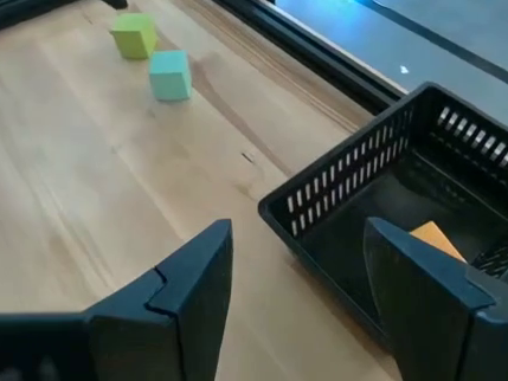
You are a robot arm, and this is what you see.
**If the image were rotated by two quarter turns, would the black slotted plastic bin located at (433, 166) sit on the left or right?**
left

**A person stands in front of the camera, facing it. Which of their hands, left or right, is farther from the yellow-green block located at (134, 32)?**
left

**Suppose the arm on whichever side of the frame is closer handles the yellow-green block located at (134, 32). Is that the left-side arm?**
yes

